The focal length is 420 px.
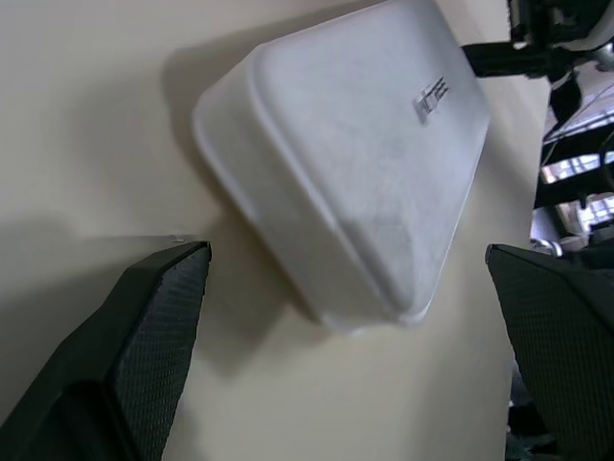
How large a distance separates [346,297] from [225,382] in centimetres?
3.6

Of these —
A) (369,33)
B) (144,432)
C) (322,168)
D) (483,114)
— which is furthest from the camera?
(483,114)

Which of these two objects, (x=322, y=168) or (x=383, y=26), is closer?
(x=322, y=168)

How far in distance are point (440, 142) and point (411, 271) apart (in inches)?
2.65

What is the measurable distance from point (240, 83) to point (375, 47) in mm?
65

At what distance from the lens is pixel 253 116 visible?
0.090m

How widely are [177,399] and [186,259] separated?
0.089 feet

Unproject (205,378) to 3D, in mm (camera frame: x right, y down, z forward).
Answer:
(-23, 34, 95)

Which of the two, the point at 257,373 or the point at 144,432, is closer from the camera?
the point at 144,432

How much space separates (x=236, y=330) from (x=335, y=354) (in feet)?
0.122

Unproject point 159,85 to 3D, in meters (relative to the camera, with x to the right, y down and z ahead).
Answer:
(-0.038, -0.037, 0.105)

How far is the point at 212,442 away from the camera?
9.2 cm

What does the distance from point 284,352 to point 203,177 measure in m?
0.052

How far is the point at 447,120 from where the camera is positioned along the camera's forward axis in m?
0.165

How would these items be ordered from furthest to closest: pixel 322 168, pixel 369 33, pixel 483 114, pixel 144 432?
1. pixel 483 114
2. pixel 369 33
3. pixel 322 168
4. pixel 144 432

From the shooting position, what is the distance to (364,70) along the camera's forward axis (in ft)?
0.405

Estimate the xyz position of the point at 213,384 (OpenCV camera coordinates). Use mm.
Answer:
(-22, 36, 96)

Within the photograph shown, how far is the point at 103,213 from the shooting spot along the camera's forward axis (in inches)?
3.55

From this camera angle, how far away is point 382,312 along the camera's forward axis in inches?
3.98

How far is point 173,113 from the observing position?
0.106m

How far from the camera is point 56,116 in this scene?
0.287 ft

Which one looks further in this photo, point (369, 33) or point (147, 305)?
point (369, 33)

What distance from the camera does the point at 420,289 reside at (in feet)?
0.347
